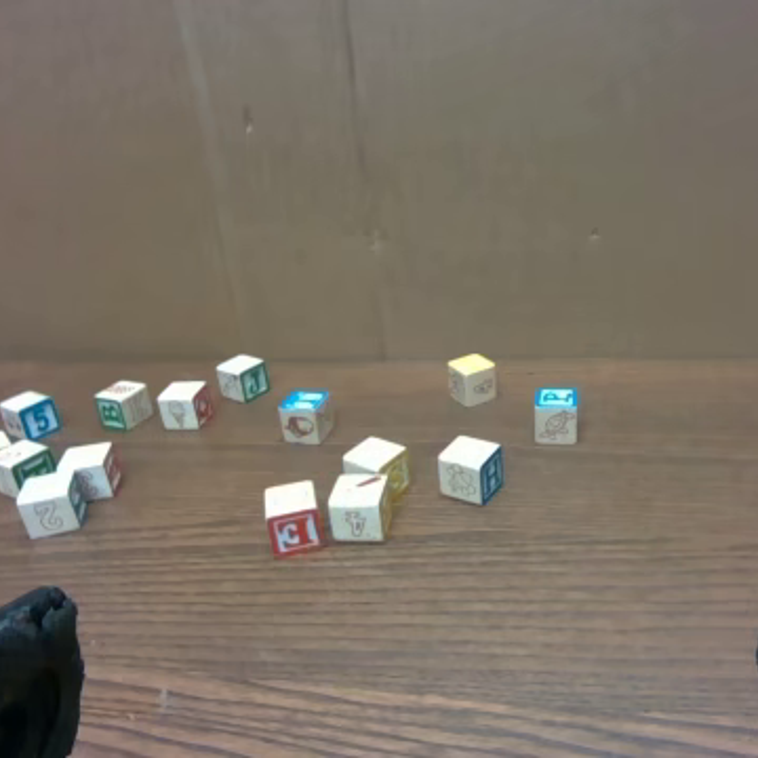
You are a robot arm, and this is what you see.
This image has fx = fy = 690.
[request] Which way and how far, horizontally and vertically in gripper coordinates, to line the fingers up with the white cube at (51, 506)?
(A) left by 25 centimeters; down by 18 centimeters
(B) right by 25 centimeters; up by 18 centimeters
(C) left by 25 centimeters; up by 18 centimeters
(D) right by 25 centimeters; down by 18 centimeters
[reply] A
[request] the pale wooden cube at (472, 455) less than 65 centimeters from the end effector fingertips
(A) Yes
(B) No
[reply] A
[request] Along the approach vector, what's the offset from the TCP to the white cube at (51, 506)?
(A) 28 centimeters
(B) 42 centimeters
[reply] A
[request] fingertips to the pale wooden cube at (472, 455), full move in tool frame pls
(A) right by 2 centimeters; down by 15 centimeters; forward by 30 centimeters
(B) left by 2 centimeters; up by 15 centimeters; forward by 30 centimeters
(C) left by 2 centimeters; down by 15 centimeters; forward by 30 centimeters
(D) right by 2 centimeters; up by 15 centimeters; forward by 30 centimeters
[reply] A
